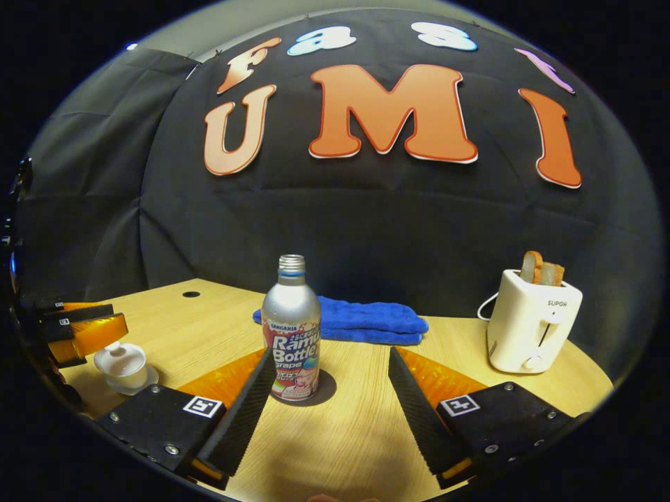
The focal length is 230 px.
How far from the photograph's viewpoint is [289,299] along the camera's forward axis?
0.185 meters

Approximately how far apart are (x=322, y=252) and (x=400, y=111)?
396mm

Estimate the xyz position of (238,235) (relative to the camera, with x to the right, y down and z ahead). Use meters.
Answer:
(-0.259, -0.049, 0.564)

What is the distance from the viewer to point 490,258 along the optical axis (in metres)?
0.392

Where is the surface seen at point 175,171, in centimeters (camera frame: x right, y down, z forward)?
(-57.7, -33.4, 61.9)

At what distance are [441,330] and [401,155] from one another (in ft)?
1.328

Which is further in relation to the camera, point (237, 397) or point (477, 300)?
point (477, 300)

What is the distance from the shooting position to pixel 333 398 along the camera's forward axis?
21.4 centimetres

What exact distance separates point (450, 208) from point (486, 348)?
313 mm

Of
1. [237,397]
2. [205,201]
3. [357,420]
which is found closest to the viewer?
[237,397]

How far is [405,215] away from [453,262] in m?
0.148

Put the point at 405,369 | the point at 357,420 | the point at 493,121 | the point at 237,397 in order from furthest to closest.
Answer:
1. the point at 493,121
2. the point at 357,420
3. the point at 405,369
4. the point at 237,397

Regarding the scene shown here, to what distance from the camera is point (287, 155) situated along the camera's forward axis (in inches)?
18.30

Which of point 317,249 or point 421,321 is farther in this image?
point 317,249

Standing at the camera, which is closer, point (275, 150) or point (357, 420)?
point (357, 420)

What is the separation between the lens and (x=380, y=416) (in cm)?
17.9

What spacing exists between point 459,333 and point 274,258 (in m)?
0.465

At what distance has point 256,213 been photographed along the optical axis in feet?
1.732

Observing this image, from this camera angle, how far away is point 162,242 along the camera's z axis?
0.687 meters

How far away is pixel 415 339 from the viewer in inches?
13.43

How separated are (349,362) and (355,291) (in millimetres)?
215

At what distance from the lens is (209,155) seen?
55.4 centimetres

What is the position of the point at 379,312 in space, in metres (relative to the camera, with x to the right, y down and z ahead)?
(0.087, 0.136, 0.416)
